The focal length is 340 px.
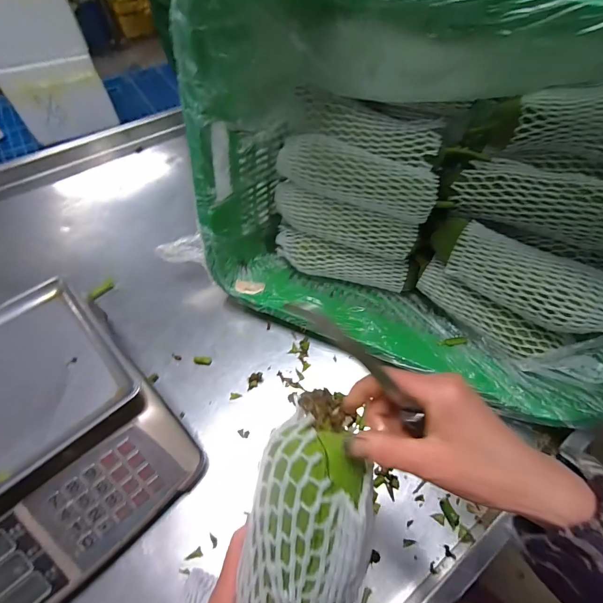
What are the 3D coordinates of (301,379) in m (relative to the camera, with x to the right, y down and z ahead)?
(0.001, 0.123, 0.541)

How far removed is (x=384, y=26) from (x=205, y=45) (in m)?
0.180

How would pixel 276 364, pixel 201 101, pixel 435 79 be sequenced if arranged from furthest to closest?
1. pixel 276 364
2. pixel 201 101
3. pixel 435 79

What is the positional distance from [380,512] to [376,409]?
279 mm

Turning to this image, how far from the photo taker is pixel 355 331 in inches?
21.06

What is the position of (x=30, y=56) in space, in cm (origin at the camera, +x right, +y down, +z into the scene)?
(-115.0, -104.2, 151.5)

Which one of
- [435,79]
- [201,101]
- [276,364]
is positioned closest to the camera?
[435,79]

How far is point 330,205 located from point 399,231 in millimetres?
113

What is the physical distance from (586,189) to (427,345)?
0.284 meters

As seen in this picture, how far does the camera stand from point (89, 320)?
0.472 meters

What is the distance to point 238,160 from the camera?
0.501m

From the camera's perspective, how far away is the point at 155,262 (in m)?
0.674

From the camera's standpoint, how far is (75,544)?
0.386 m

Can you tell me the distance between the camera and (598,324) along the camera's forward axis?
405 millimetres

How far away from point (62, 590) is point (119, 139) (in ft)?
2.894

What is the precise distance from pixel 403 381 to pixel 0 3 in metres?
2.060

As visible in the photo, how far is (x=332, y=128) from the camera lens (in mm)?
488

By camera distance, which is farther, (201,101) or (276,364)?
(276,364)

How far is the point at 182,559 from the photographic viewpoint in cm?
42.2

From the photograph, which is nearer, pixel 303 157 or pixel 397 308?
pixel 303 157

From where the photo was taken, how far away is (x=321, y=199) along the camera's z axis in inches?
20.64

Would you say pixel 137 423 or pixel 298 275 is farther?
pixel 298 275

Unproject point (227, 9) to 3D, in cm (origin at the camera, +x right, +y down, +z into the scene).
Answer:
(-7.1, -28.3, 33.9)
